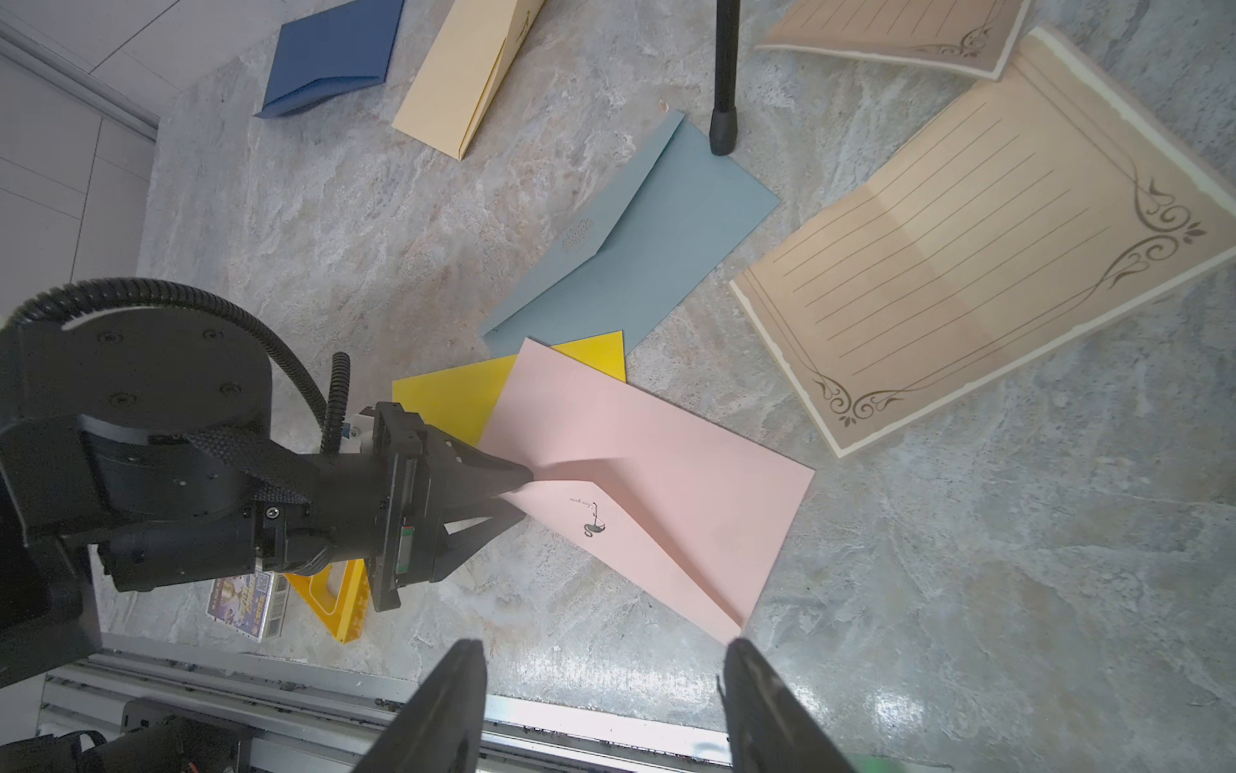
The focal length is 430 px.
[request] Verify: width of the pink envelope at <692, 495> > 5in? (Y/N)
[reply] N
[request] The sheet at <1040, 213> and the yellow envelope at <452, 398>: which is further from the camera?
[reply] The yellow envelope
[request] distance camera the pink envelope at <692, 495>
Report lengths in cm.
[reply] 28.0cm
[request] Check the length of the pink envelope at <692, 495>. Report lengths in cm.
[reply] 22.4cm
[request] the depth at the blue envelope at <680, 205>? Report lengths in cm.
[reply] 31.3cm
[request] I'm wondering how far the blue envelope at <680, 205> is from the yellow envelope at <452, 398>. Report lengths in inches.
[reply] 9.0in
